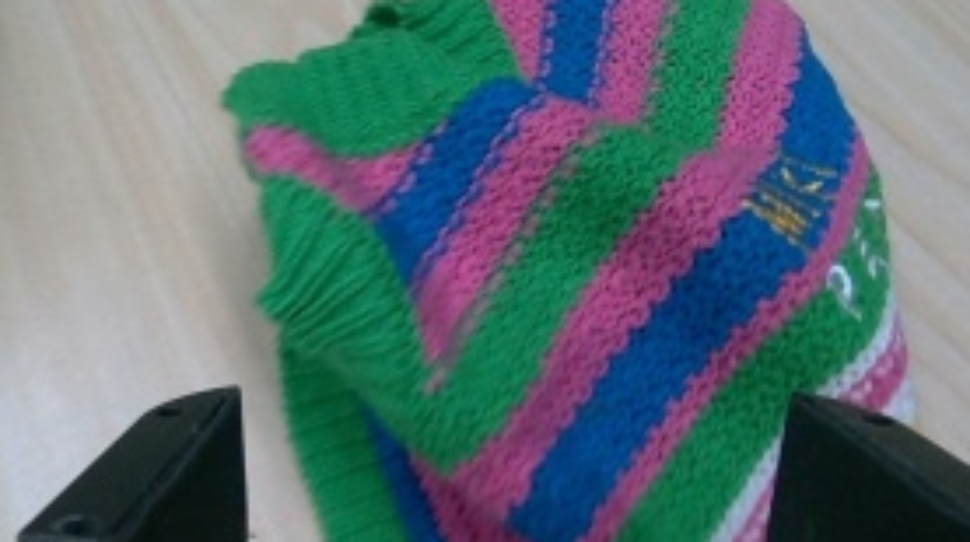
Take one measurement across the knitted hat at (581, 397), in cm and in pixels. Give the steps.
Actual size: about 13.0 cm
Edges: (294, 440), (900, 350)
Size in pixels = sqrt((900 - 294)^2 + (440 - 350)^2) = 613 px
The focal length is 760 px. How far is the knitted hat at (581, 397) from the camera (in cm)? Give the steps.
Depth = focal length * actual size / size in pixels = 760 * 13.0 / 613 = 16.1 cm
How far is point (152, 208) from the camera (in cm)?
19.7
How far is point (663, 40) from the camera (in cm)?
18.5
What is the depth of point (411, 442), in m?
0.157
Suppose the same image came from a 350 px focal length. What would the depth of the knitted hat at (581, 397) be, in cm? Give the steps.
Depth = focal length * actual size / size in pixels = 350 * 13.0 / 613 = 7.4 cm
